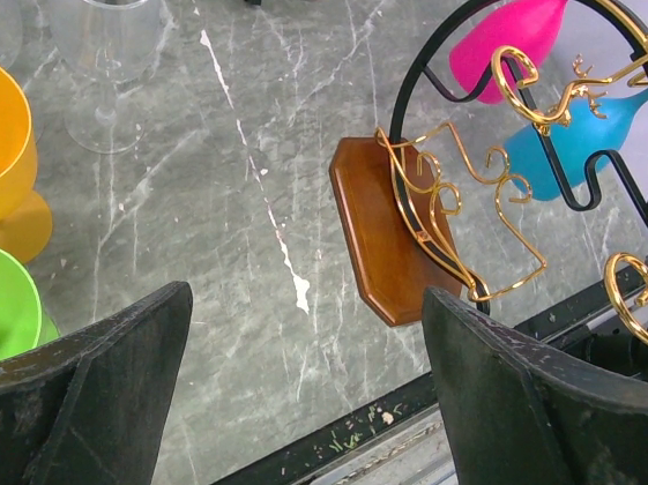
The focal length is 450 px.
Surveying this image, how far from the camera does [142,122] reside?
1.396 ft

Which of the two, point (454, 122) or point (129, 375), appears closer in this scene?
point (129, 375)

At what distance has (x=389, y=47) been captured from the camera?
604mm

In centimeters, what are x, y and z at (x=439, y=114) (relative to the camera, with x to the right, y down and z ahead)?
(15.4, -17.1, 60.5)

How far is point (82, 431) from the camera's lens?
0.08 m

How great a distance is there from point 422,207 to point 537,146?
138 millimetres

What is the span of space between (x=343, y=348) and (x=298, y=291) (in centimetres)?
7.2

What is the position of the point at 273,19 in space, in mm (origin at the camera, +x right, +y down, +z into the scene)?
(-61, -267, 532)

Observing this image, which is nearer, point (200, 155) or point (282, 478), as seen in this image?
point (282, 478)

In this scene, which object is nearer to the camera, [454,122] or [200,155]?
[200,155]

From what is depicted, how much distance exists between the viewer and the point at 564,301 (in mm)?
606

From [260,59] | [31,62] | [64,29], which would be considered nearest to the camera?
[64,29]

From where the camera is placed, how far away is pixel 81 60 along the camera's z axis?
29.2 cm

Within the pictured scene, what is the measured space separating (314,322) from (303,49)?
0.33 metres

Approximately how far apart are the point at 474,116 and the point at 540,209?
16.0 centimetres

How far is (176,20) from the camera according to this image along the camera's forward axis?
0.47 m

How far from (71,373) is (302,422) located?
36.4 cm

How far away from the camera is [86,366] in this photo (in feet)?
0.26

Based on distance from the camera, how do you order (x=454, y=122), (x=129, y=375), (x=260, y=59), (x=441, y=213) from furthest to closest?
(x=454, y=122) > (x=441, y=213) > (x=260, y=59) > (x=129, y=375)

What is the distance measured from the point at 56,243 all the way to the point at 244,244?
0.16 metres

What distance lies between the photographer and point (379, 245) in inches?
19.07

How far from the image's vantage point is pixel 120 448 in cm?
9.5

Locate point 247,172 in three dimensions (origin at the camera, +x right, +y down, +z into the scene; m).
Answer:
(-0.078, -0.071, 0.459)
